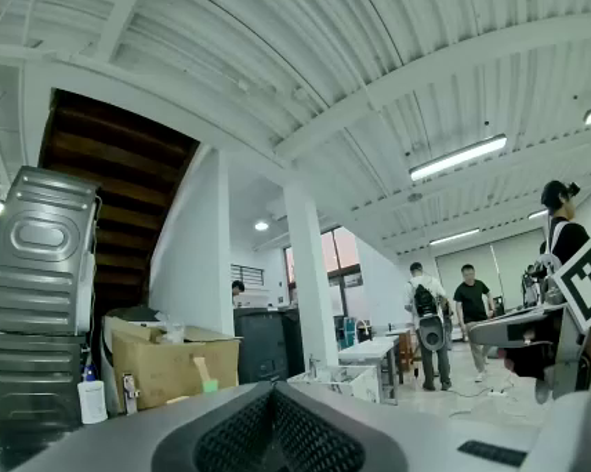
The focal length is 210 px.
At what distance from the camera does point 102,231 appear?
164 cm.
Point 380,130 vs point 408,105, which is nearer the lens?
Point 408,105.
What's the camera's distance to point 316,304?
179 cm.
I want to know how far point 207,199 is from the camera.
168 cm.
